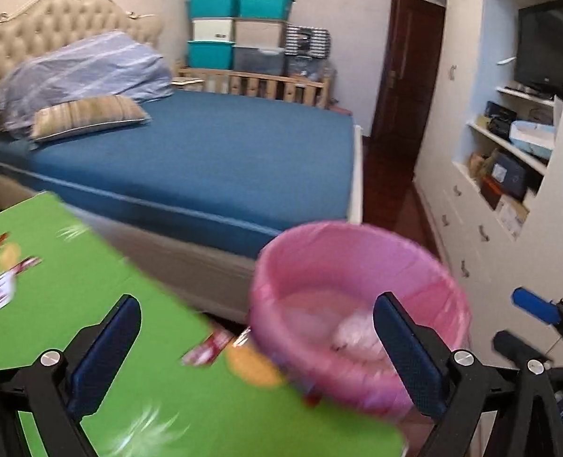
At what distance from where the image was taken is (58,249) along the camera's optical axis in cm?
27.3

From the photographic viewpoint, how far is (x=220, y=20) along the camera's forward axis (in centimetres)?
254.1

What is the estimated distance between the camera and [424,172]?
2286 mm

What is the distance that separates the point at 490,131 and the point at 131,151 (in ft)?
5.646

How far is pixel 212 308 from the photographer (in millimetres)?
871

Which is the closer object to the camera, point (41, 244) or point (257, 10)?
point (41, 244)

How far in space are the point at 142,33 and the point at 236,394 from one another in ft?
9.517

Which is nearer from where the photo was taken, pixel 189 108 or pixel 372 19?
pixel 189 108

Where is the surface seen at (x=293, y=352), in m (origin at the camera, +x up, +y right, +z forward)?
(-0.094, 0.011, 0.206)

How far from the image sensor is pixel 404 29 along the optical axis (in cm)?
259.0

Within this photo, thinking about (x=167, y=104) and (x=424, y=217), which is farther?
(x=424, y=217)

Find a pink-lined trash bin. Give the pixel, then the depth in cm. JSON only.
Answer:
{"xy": [349, 232], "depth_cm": 37.0}

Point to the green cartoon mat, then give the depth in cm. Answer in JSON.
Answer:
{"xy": [192, 425], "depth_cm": 16.3}

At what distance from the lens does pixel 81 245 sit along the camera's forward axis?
29.0 centimetres

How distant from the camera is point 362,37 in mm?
2961

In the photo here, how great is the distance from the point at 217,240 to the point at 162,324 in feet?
1.711

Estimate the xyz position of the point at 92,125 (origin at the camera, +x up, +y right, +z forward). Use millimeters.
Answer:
(426, -778, 970)

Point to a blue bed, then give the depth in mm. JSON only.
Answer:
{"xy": [208, 157], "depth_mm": 896}

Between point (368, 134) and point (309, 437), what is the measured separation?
386.5 cm

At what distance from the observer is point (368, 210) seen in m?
2.103
